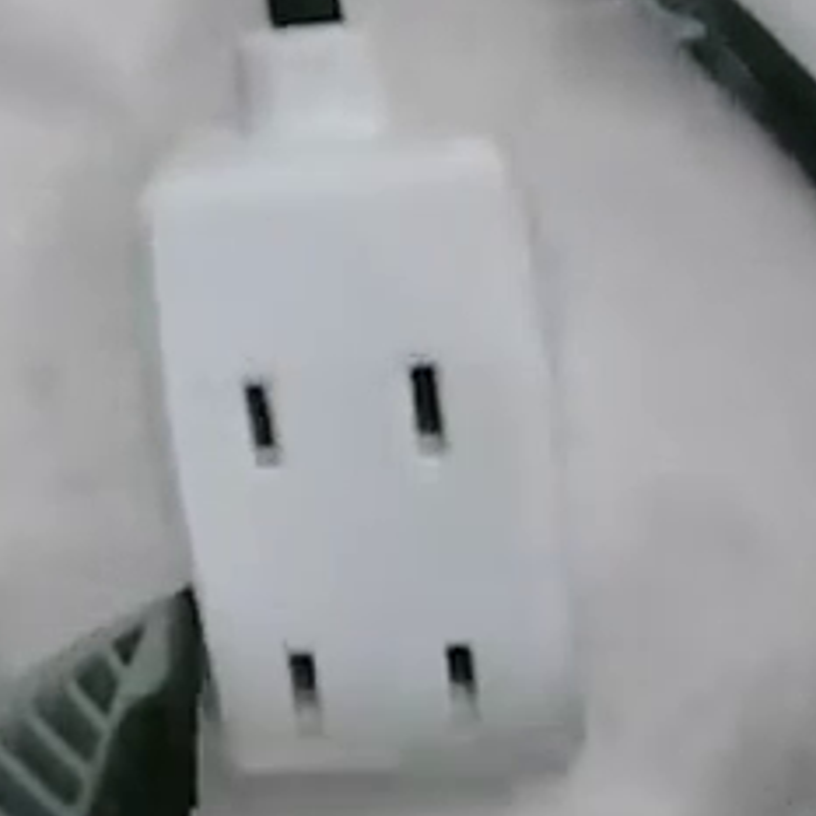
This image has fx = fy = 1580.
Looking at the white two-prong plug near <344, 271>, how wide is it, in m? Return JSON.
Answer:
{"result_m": 0.030}
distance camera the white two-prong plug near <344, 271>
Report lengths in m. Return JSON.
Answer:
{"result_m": 0.122}
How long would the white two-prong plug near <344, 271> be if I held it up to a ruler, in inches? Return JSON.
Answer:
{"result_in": 2.4}
